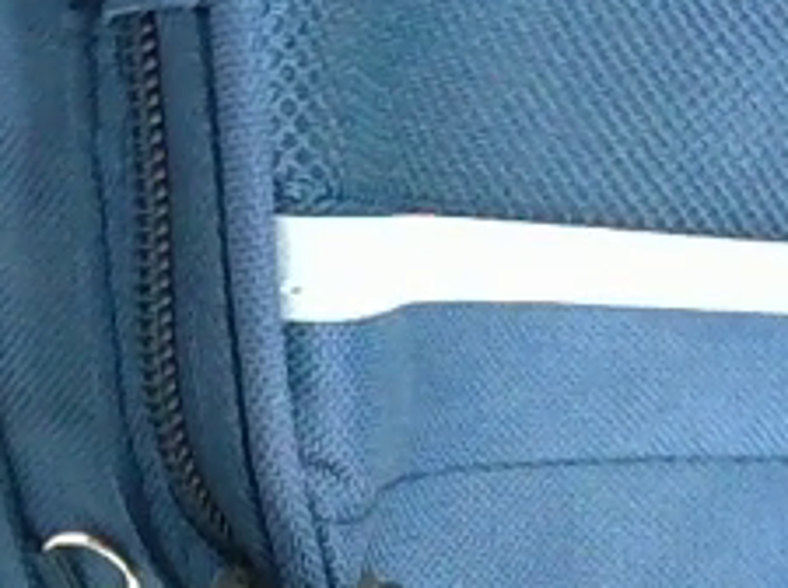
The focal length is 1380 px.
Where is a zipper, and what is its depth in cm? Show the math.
Pixel: (145, 33)
Endpoints: (126, 24), (194, 523)
Span in the image = √((194 - 126)² + (523 - 24)²) = 504 px
Actual span ≈ 5.0 cm
Distance from the camera = focal length · actual span / span in the image = 1380 · 5.0 / 504 = 13.7 cm
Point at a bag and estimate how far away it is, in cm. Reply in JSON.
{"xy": [719, 141], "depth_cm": 17.3}
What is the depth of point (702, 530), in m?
0.189
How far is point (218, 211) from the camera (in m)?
0.132
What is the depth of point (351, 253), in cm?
14.8
